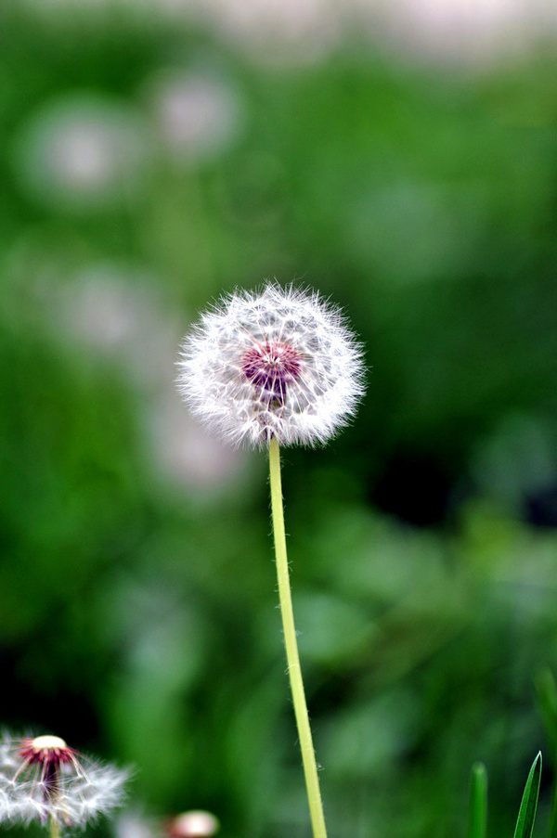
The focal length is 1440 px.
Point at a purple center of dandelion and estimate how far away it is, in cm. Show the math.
Position in the image: (272, 368)
Endpoints: (261, 343), (285, 400)
Apparent size = sqrt((285 - 261)**2 + (400 - 343)**2) = 62 px
True size ~ 1.4 cm
Distance from the camera = focal length * true size / apparent size = 1440 * 1.4 / 62 = 32.5 cm
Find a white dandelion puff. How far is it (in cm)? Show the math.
Position in the image: (272, 367)
Endpoints: (179, 364), (363, 371)
Apparent size = sqrt((363 - 179)**2 + (371 - 364)**2) = 184 px
True size ~ 4.3 cm
Distance from the camera = focal length * true size / apparent size = 1440 * 4.3 / 184 = 33.7 cm
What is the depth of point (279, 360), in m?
0.324
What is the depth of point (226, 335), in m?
0.344
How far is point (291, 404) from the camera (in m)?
0.315
